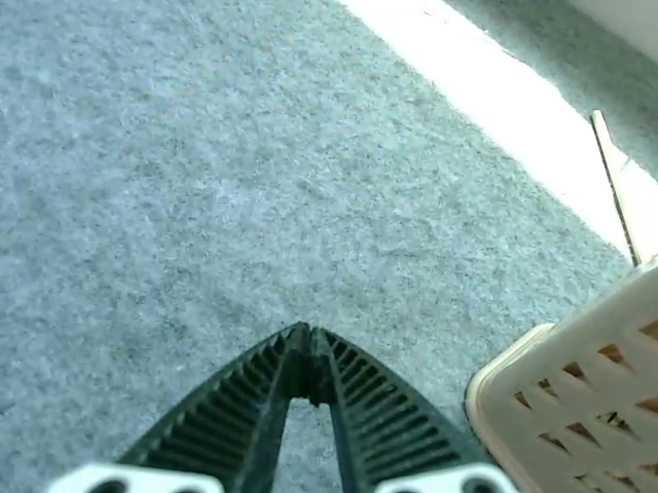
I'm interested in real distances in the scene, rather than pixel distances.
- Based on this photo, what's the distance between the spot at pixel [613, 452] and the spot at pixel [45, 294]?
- approx. 199 millimeters
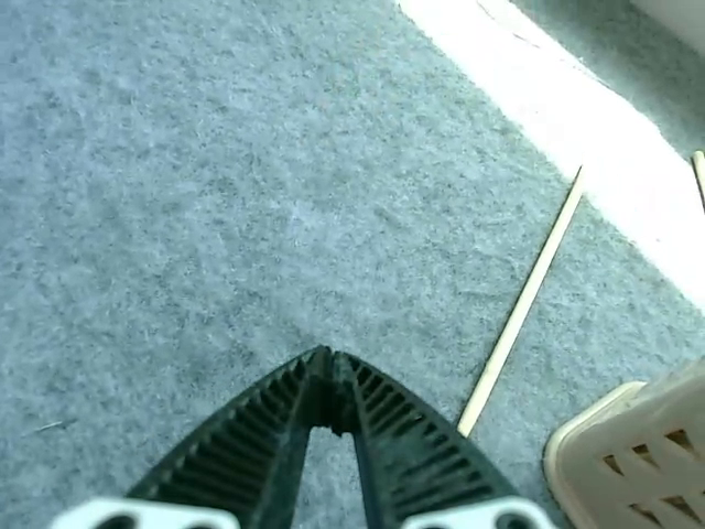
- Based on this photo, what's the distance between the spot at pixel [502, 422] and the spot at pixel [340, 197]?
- approx. 120 millimeters
